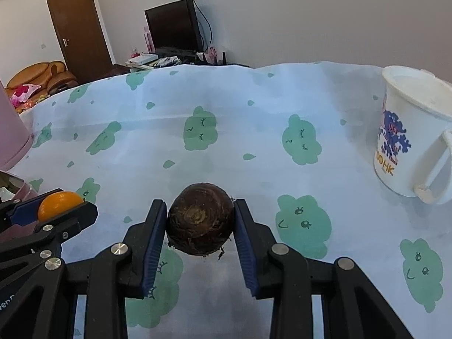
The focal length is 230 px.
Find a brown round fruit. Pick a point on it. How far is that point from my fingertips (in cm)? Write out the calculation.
Where the fingertips would meet: pixel (199, 210), depth ~ 12.9 cm
Brown round fruit: pixel (200, 224), depth ~ 10.4 cm
Ahead = object depth - fingertip depth = 10.4 - 12.9 = -2.5 cm
Right of the fingertips ~ 0.0 cm
Down from the fingertips ~ 0.0 cm
Total distance = sqrt(ahead**2 + right**2 + down**2) = sqrt((-2.5)**2 + 0.0**2 + 0.0**2) = 2.5 cm
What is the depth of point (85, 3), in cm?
320.8
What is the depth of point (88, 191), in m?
0.23
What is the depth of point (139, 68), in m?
2.10
